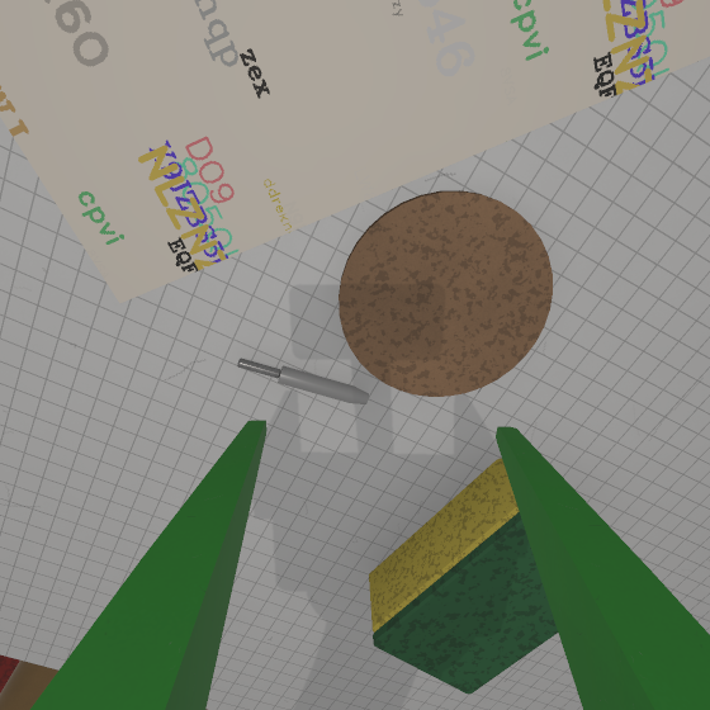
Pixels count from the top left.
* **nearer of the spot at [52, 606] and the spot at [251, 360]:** The spot at [251, 360]
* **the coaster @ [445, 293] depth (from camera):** 7.6 inches
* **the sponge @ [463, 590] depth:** 8.4 inches
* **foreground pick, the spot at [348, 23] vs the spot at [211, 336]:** The spot at [348, 23]
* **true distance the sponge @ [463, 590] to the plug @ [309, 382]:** 4.4 inches
